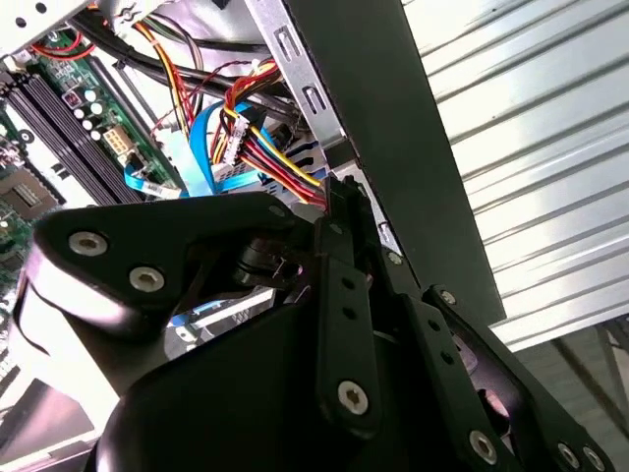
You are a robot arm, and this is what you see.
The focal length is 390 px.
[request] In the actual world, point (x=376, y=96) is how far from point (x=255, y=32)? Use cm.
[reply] around 18.5 centimeters
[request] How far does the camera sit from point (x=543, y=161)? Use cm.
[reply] around 35.8 centimeters
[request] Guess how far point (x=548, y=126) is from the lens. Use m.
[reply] around 0.341 meters
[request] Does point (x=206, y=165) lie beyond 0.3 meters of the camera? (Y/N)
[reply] N
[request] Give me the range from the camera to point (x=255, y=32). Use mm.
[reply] around 292 millimeters
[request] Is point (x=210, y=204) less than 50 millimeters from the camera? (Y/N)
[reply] N
